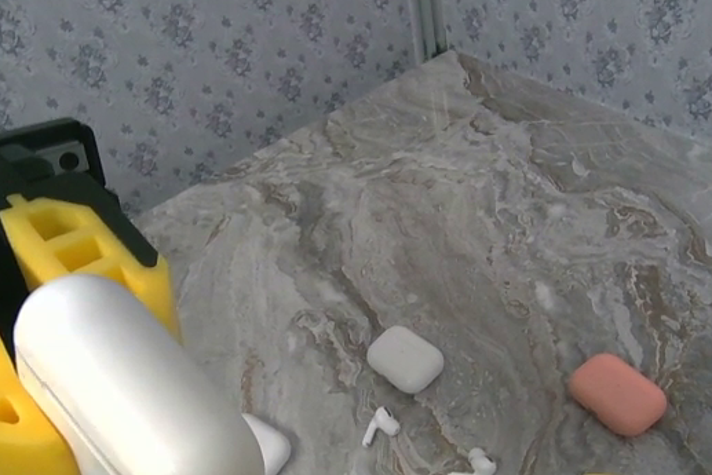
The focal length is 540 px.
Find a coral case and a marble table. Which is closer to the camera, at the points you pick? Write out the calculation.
Coral case: pixel (617, 393), depth: about 36.5 cm
Marble table: pixel (493, 219), depth: about 53.4 cm
Comparison: 36.5 < 53.4
Answer: coral case
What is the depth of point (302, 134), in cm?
72.6
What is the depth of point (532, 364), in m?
0.42
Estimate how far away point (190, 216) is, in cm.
65.4
